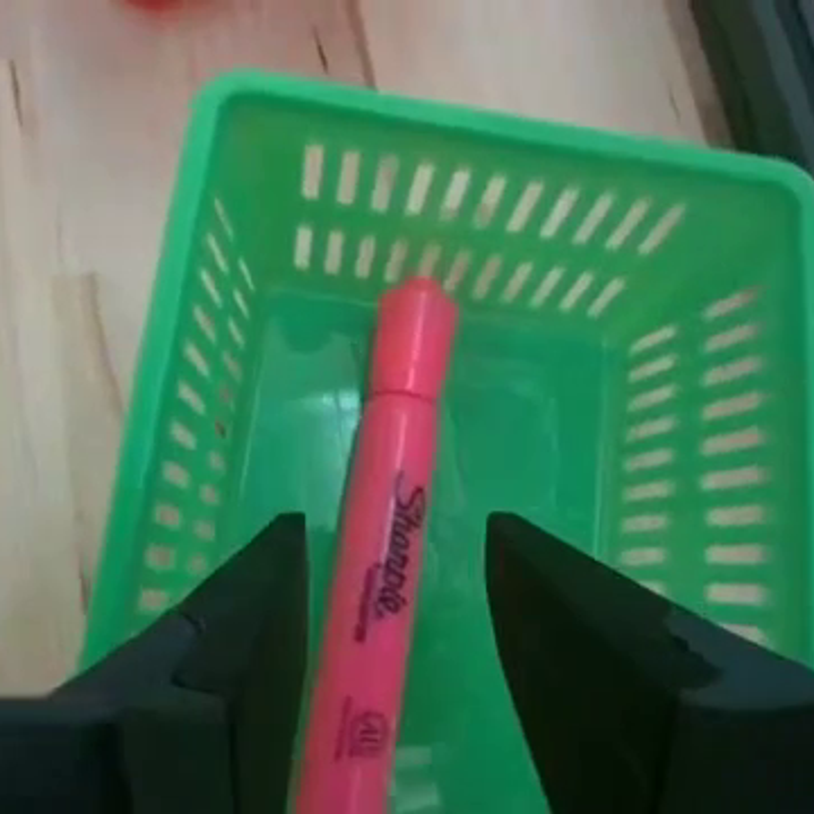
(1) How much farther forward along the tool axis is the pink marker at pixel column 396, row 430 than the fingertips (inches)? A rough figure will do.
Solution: Roughly 2in.
